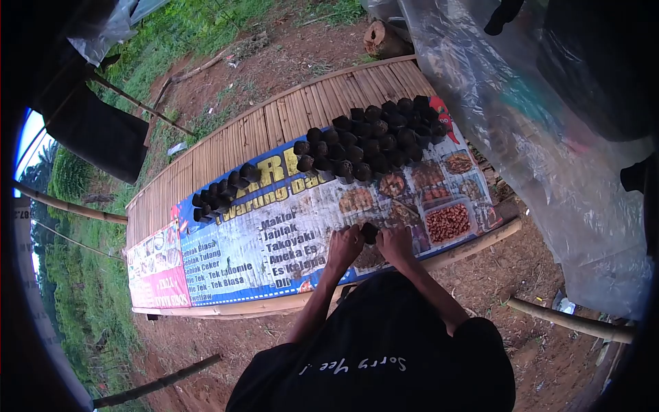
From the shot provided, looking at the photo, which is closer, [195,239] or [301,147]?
[301,147]

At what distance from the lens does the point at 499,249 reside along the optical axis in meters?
1.217

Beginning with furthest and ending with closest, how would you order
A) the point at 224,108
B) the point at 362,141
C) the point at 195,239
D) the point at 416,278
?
the point at 224,108, the point at 195,239, the point at 362,141, the point at 416,278

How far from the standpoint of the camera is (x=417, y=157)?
2.072 feet

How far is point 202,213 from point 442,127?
100.7 centimetres

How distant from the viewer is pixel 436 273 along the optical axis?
1.292 m

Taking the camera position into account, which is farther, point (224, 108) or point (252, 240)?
point (224, 108)

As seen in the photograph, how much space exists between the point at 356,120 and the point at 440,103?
37.1cm

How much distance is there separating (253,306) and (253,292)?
0.210 feet

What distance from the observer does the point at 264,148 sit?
0.831 metres

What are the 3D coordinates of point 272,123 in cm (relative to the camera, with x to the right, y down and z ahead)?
(-28.7, -36.8, 84.6)

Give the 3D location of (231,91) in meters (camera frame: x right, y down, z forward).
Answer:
(-1.574, -1.722, 2.478)

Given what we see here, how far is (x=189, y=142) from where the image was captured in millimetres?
2349

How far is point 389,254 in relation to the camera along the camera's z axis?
1.640 feet

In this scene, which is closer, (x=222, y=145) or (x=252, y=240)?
(x=252, y=240)

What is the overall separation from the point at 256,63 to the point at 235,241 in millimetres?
3064

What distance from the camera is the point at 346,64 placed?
1.948 metres

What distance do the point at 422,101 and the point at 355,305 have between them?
0.682 meters

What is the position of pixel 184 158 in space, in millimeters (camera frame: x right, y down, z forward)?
(-921, -296, 992)

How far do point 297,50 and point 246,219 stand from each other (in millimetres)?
2814

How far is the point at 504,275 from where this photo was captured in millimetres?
1162

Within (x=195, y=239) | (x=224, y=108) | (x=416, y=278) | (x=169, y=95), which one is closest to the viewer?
(x=416, y=278)

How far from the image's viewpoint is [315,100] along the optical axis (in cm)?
82.2
